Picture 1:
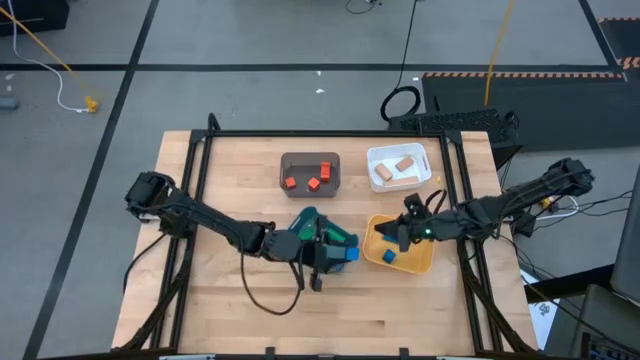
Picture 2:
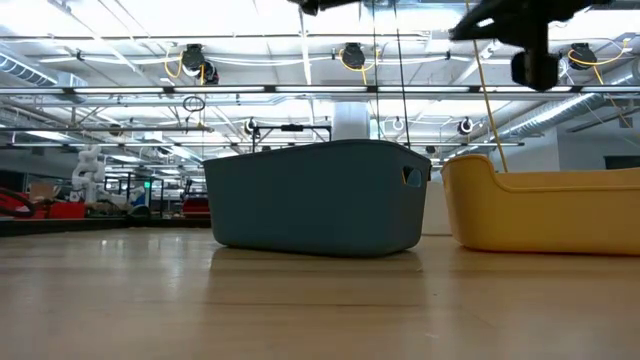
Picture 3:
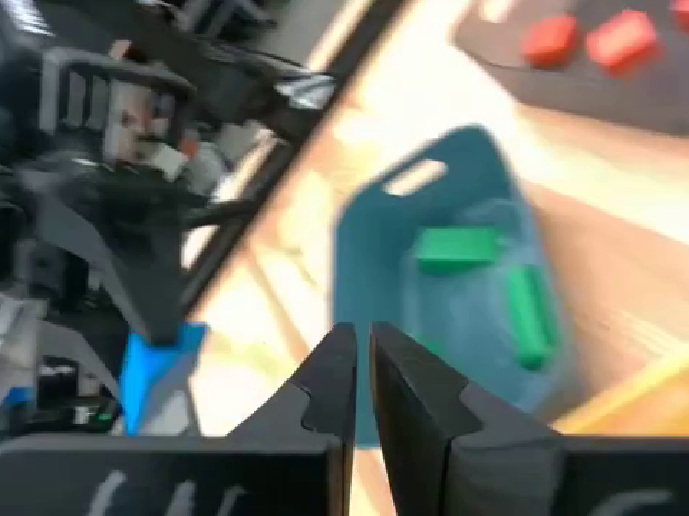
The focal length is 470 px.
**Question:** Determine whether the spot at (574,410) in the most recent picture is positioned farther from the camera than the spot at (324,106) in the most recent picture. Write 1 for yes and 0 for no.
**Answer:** 0

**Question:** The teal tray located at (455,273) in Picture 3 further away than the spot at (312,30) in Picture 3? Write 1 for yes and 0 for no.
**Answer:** 0

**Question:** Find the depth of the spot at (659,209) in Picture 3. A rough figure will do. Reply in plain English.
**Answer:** The spot at (659,209) in Picture 3 sits about 28 centimetres away.

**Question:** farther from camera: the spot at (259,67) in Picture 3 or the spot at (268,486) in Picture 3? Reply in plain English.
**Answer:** The spot at (259,67) in Picture 3 is the farther one.

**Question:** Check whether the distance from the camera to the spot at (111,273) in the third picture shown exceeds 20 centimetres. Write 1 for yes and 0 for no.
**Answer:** 0

